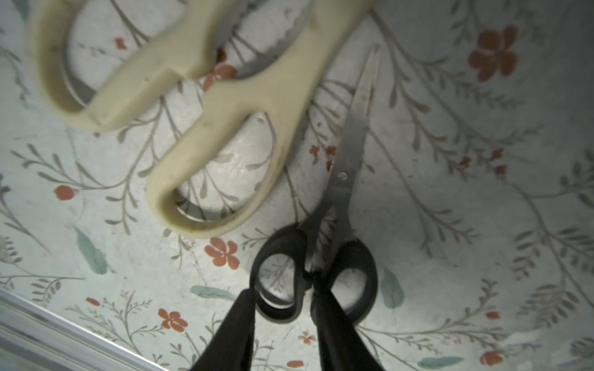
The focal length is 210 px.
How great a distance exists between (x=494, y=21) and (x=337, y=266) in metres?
0.095

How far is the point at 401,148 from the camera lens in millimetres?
77

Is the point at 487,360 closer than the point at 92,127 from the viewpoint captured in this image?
No

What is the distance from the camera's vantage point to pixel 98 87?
0.260 ft

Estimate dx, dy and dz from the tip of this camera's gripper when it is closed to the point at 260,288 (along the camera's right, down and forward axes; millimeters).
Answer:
(-15, 1, 13)

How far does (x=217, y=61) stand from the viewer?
0.072 meters

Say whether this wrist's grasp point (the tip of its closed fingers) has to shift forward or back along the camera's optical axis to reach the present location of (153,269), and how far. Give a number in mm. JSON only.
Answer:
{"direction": "forward", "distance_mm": 19}

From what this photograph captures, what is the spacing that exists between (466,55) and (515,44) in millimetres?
13

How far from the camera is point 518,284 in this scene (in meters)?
0.094

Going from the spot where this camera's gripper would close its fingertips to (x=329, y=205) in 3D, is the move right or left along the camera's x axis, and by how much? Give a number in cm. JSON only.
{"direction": "right", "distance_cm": 1.7}

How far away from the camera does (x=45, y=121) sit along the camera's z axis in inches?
3.41

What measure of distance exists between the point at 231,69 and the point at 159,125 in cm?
3.7

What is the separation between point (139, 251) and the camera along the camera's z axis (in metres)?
0.110

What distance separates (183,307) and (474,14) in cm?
17.6

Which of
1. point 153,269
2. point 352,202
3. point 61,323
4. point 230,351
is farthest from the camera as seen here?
point 61,323

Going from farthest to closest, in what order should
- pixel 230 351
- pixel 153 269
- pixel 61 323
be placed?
pixel 61 323 > pixel 153 269 > pixel 230 351

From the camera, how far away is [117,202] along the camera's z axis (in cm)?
9.9

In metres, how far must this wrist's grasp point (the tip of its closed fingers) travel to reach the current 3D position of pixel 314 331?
0.042

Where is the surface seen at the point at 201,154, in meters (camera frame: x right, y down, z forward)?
(-0.031, -0.009, 0.074)

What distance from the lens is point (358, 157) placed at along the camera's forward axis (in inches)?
3.16

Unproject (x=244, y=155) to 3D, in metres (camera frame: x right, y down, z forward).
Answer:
(-0.017, -0.010, 0.084)

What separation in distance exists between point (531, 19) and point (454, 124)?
0.031 meters

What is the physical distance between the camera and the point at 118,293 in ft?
0.409

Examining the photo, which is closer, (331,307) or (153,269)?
(331,307)

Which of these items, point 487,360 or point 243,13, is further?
point 487,360

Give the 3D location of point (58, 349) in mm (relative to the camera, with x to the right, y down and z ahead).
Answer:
(-173, 118, 157)

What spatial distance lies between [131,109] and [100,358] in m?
0.189
